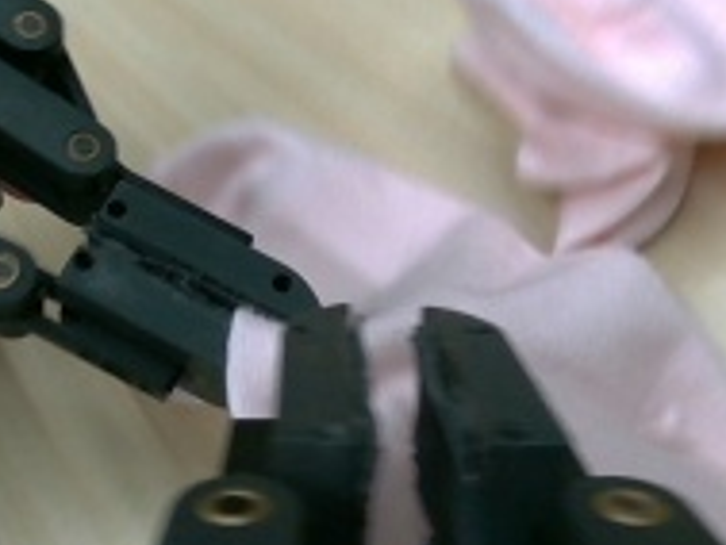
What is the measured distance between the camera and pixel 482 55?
20.6cm

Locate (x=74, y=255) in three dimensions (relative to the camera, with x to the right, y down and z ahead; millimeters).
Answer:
(-44, -3, 125)

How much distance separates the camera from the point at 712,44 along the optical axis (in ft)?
0.54

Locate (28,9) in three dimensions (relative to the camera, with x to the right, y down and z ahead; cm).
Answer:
(-5.6, -4.4, 13.8)

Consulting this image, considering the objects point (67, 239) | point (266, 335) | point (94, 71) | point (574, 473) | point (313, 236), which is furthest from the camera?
point (94, 71)

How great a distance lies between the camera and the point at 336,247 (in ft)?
0.62

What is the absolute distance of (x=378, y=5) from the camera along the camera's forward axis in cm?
24.0

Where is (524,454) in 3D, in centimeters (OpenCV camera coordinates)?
(1.4, 1.6, 7.5)

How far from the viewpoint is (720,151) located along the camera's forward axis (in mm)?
181

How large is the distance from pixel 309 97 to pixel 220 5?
59mm

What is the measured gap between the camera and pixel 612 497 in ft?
0.23

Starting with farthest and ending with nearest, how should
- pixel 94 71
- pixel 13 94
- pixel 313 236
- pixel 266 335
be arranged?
pixel 94 71 > pixel 313 236 > pixel 13 94 > pixel 266 335

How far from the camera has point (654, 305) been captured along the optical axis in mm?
144

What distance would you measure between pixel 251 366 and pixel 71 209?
5.1 centimetres

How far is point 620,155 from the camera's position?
0.16 metres

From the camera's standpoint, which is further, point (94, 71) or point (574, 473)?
point (94, 71)

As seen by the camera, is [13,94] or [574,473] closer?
[574,473]

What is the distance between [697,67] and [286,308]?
9.6 cm

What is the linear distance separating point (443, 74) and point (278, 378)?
148 millimetres

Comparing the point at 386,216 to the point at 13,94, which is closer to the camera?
the point at 13,94

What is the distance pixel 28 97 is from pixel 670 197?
0.12 m

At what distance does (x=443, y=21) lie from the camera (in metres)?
0.23

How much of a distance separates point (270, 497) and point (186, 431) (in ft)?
0.41
